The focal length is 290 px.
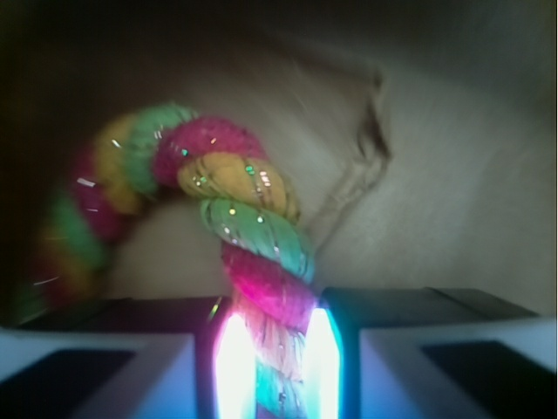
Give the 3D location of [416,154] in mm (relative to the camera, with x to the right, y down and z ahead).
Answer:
(48, -19, 90)

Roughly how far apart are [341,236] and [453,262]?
0.116 feet

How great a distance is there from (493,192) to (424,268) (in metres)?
0.033

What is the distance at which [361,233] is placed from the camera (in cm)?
8.8

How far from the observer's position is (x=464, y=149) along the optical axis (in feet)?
0.291

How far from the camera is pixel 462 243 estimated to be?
0.282ft

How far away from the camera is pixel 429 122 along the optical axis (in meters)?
0.091

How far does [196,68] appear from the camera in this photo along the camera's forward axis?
3.92 inches

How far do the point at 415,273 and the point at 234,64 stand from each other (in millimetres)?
91

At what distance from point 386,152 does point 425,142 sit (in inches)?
0.52

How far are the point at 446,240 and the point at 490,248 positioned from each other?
1.4 cm

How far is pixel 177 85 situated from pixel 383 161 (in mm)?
74

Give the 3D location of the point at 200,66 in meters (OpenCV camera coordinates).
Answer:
(-0.023, -0.052, 0.100)

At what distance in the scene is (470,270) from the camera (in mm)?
85

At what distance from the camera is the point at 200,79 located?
0.099 meters

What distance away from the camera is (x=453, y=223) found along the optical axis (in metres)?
0.087

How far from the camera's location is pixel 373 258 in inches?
3.43

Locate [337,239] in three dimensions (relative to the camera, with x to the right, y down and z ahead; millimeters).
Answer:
(22, 8, 89)
